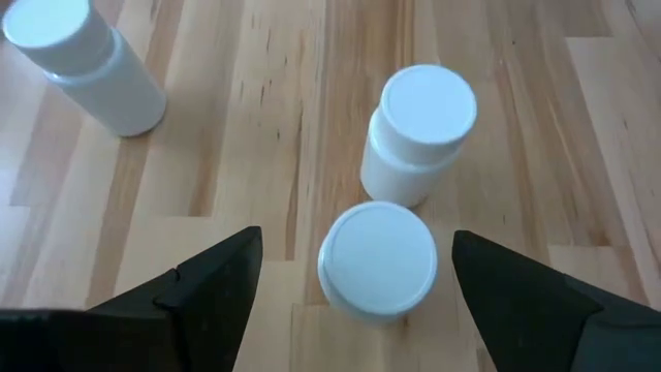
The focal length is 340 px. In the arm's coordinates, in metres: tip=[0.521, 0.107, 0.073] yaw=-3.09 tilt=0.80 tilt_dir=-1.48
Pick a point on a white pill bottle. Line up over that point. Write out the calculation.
White pill bottle: at (377, 257)
Spot straight below the gripper: (363, 247)
Offset right in the image ≈ 0.004 m
Offset up in the image ≈ -0.004 m
Image right, in the arm's axes = (cos(yaw), sin(yaw)) = (cos(-3.09), sin(-3.09)) = (-0.999, -0.052)
Image up, in the arm's axes = (-sin(yaw), cos(yaw)) = (0.052, -0.999)
Move = offset right × image right + offset up × image up = 0.004 × (-0.999, -0.052) + (-0.004) × (0.052, -0.999) = (-0.004, 0.004) m
New position = tip + move = (0.521, 0.107) + (-0.004, 0.004) = (0.517, 0.111) m
Length of the move = √((-0.004)² + 0.004²) = 0.006 m
Lined up before the move (within 0.02 m)? 0.006 < 0.02, so yes
